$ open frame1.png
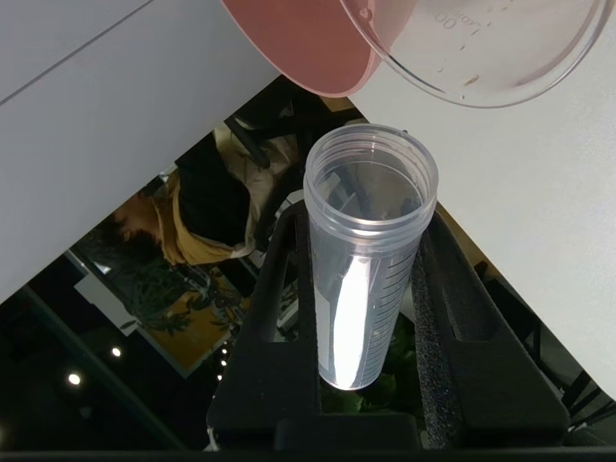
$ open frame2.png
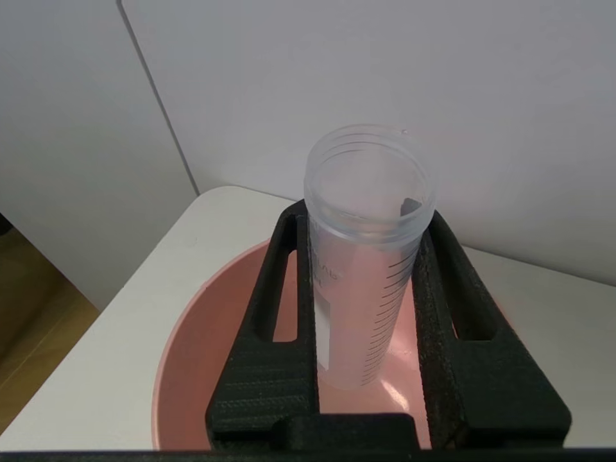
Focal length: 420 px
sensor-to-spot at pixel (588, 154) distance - 8.0 inches
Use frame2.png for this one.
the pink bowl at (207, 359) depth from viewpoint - 7.7 inches
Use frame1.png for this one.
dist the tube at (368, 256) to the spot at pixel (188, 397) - 150.9 inches
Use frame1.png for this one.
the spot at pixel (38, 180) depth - 18.8 inches
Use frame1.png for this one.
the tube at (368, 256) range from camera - 4.1 inches
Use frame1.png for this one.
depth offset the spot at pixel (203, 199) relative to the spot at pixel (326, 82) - 33.8 inches
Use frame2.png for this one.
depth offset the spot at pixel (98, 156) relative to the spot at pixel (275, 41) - 6.4 inches
